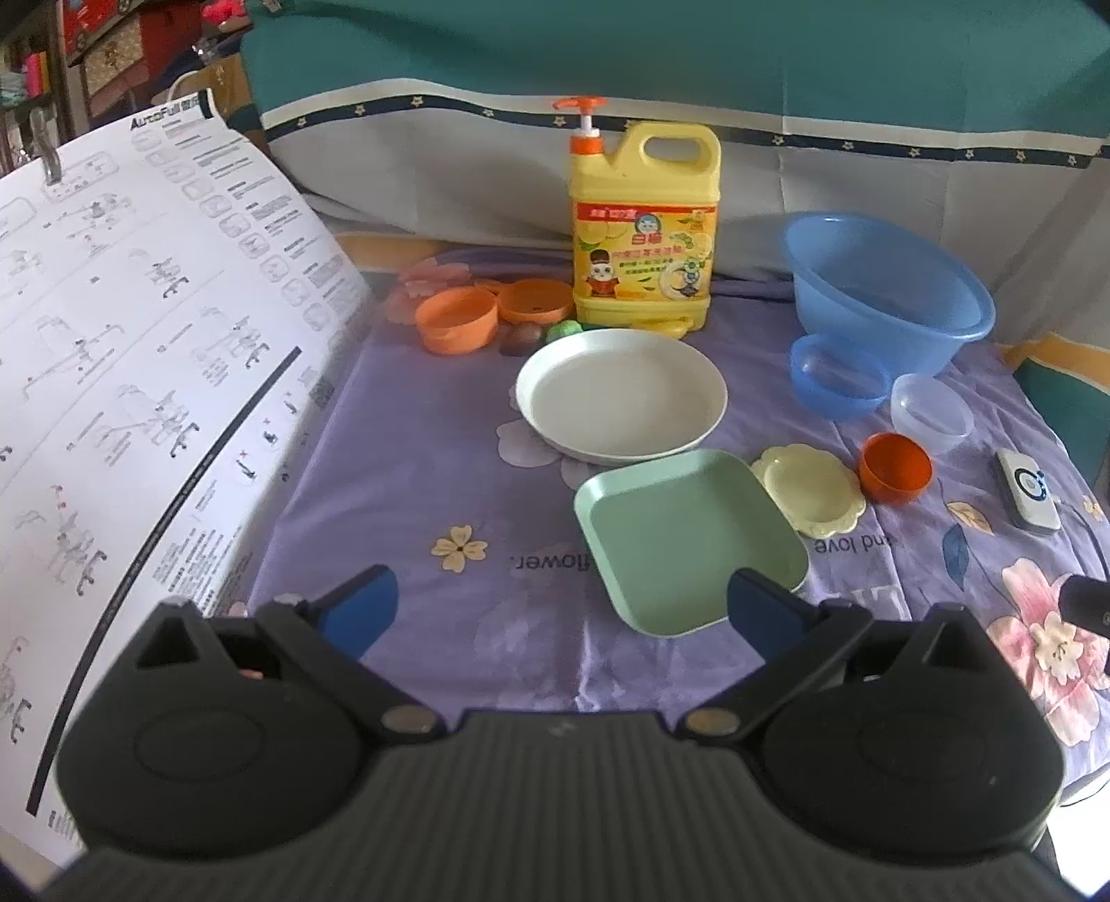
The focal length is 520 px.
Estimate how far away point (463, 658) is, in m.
0.298
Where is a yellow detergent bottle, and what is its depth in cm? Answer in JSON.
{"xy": [645, 214], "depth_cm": 46.2}
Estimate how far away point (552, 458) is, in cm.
42.2
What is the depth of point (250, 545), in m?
0.393
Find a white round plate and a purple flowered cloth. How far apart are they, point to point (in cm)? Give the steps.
White round plate: at (607, 396), depth ≈ 47.7 cm
Purple flowered cloth: at (425, 477), depth ≈ 41.4 cm
Difference in the image plane ≈ 17.1 cm
Depth difference = 47.7 - 41.4 = 6.3 cm
Straight-line distance = √(difference in the image plane² + depth difference²) = √(17.1² + 6.3²) = 18.2 cm
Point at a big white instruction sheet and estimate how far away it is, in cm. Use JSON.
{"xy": [182, 311], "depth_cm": 40.8}
